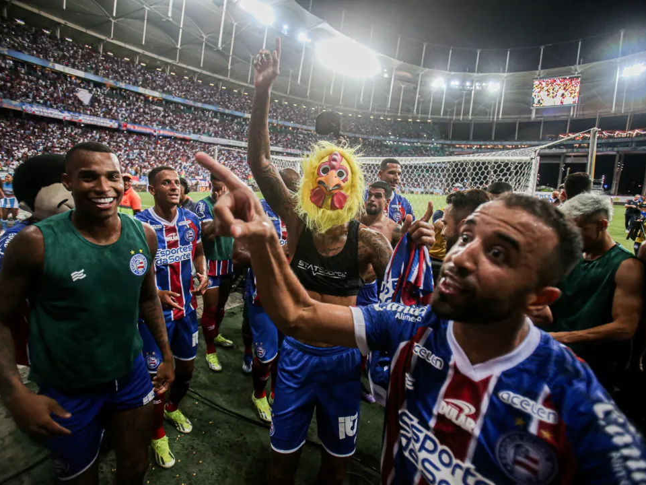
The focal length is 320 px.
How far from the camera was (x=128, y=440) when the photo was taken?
6.45ft

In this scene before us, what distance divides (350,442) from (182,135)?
39064 mm

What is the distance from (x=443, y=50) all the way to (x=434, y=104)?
325 inches

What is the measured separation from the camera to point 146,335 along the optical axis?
2950 millimetres

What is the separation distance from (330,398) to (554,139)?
57451 millimetres

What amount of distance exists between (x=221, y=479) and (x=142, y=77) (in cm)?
4213

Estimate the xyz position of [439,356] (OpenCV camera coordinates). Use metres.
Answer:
(0.48, 0.47, 1.33)

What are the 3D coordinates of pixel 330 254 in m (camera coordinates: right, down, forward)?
(0.06, 0.09, 2.45)

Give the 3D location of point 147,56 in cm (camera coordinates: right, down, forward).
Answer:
(-1940, -2055, 3454)

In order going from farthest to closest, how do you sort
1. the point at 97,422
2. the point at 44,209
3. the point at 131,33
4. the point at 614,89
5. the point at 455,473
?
1. the point at 614,89
2. the point at 131,33
3. the point at 44,209
4. the point at 97,422
5. the point at 455,473

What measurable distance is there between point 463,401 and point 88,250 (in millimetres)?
2134

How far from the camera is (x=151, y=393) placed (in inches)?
84.7

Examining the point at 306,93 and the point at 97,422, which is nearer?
the point at 97,422

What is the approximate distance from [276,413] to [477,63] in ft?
197

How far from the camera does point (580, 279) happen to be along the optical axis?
2724 mm

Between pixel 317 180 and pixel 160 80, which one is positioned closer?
pixel 317 180

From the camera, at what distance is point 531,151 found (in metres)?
6.04

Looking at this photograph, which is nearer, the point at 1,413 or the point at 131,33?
the point at 1,413

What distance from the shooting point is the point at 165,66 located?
37058 millimetres

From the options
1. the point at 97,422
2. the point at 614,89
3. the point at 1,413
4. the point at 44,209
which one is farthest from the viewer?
the point at 614,89

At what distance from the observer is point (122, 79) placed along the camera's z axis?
32303 millimetres

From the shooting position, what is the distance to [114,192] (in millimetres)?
2012

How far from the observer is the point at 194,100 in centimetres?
3825
